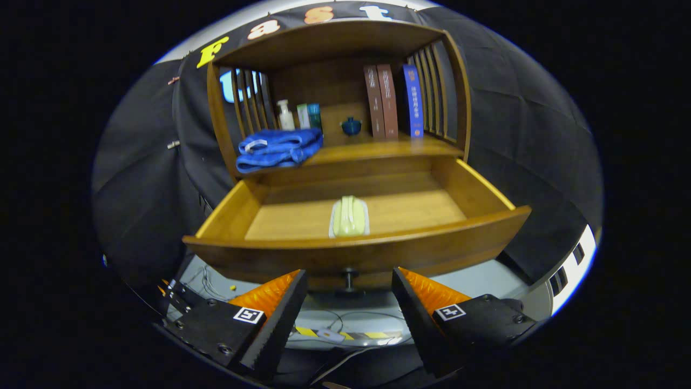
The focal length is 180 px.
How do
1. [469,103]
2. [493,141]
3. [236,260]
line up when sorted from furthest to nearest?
[493,141] > [469,103] > [236,260]

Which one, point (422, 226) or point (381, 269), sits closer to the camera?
point (381, 269)

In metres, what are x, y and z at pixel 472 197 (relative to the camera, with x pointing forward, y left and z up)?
(0.283, -0.239, 0.010)

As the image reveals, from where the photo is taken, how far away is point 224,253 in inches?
6.66

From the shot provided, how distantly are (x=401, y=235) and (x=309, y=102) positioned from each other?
63.6cm

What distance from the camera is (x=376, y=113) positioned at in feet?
1.427

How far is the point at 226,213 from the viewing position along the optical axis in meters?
0.284

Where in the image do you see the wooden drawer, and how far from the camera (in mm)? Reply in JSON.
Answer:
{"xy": [378, 250], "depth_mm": 160}

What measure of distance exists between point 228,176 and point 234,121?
48.0 centimetres

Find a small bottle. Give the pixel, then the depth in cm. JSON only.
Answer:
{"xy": [285, 115], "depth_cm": 47.8}

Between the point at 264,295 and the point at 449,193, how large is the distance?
42.7 centimetres

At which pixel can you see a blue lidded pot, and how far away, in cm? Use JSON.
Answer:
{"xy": [351, 126], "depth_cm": 49.6}

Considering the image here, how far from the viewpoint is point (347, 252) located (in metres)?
0.160

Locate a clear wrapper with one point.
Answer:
(349, 216)

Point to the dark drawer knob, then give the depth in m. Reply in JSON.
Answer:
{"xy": [349, 279], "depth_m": 0.176}

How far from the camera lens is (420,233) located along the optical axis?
0.149 m

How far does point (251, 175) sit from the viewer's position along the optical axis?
396 mm

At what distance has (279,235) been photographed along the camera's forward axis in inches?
13.54

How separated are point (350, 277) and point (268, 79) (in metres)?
0.753

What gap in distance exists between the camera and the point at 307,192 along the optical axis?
470 millimetres

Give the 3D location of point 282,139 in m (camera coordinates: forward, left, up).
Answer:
(0.355, 0.152, 0.162)

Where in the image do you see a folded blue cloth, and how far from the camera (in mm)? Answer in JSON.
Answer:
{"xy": [278, 149], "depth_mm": 338}

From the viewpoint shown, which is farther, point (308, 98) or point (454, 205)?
point (308, 98)
